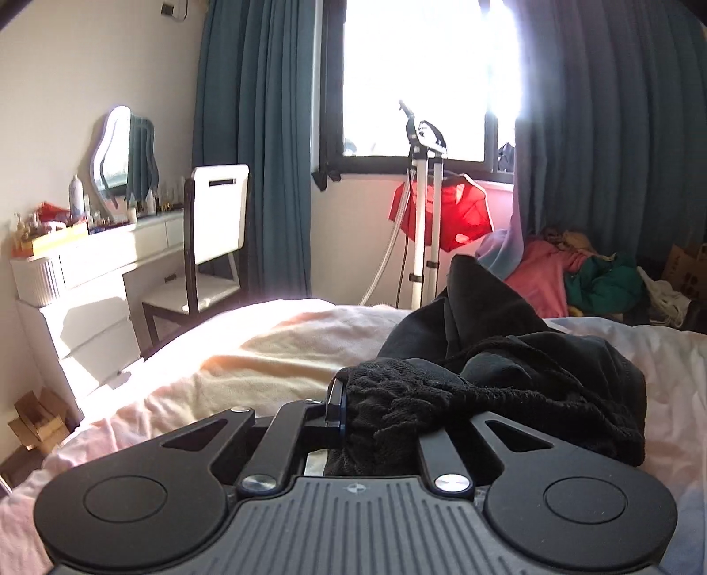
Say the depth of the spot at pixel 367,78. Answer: 1.50m, roughly.
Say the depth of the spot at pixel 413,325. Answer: 0.42m, roughly.
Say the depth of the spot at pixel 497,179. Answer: 1.48m, roughly.
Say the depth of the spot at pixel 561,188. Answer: 1.26m, roughly.
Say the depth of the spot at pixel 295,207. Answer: 1.63m, roughly.
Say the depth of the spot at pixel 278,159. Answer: 1.56m, roughly.
